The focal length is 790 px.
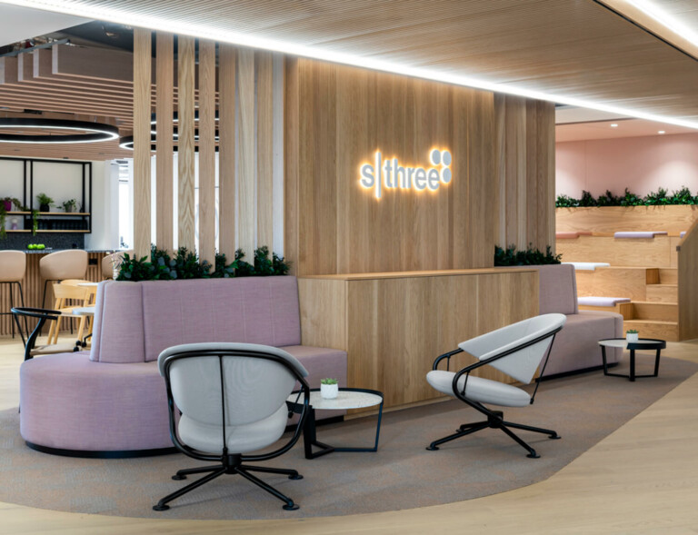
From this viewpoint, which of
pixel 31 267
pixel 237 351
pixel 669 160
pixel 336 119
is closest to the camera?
pixel 237 351

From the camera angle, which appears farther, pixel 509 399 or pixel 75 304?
pixel 75 304

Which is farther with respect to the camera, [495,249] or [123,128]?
[123,128]

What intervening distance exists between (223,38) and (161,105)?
0.74 metres

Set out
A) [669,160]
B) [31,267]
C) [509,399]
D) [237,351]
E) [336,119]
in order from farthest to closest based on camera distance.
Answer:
[669,160] > [31,267] > [336,119] > [509,399] > [237,351]

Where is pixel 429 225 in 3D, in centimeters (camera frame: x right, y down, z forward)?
(83, -43, 809)

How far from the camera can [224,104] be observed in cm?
669

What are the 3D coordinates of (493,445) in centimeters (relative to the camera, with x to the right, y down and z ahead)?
(103, 128, 564)

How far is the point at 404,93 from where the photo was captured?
25.3 feet

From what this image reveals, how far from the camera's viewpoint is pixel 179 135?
6395 mm

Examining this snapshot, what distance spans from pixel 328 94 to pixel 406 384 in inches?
105

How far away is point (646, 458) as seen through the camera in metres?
5.26

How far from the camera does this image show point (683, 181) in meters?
14.3

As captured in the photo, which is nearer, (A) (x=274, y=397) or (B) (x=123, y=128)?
(A) (x=274, y=397)

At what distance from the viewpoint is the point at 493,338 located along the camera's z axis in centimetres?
626

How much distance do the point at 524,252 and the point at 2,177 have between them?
11.6 m

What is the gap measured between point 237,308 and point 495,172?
3.75 m

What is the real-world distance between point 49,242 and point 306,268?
11.8 meters

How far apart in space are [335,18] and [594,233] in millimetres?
9020

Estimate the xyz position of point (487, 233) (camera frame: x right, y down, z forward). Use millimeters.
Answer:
(1536, -373, 8734)

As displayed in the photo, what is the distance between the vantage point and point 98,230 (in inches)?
690

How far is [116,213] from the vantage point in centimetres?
1809

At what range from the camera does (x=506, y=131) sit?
954 centimetres
